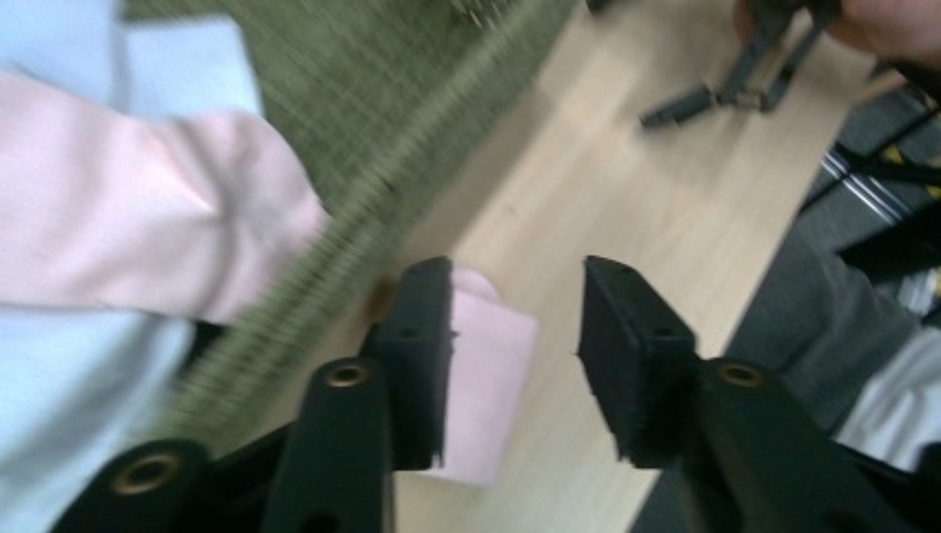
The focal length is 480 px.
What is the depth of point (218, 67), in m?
0.226
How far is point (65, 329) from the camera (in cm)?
16.9
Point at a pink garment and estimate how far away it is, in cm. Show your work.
Location: (160, 216)
Endpoints: (148, 309), (166, 126)
Apparent span = √((166 − 148)² + (309 − 126)²) = 184 px
Actual span ≈ 7.2 cm
Depth = focal length × actual span / apparent span = 480 × 7.2 / 184 = 18.8 cm
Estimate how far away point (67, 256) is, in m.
0.170
